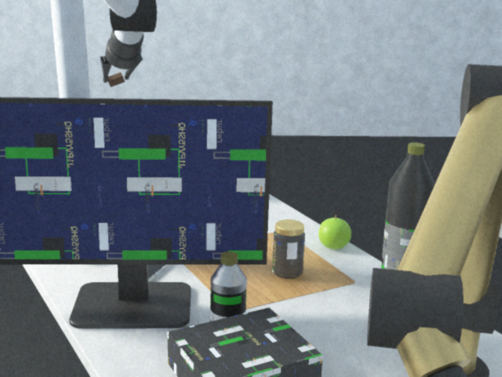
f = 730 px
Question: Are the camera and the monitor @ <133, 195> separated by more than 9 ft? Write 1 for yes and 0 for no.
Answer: 0

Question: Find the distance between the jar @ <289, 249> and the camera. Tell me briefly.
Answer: Its depth is about 4.9 ft.

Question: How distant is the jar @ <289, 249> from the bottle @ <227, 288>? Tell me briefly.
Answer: roughly 0.9 ft

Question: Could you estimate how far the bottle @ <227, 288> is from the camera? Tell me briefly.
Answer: That's 4.1 ft.

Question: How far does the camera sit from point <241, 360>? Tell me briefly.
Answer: That's 3.7 ft.

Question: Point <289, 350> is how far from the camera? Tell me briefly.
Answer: About 3.8 ft.

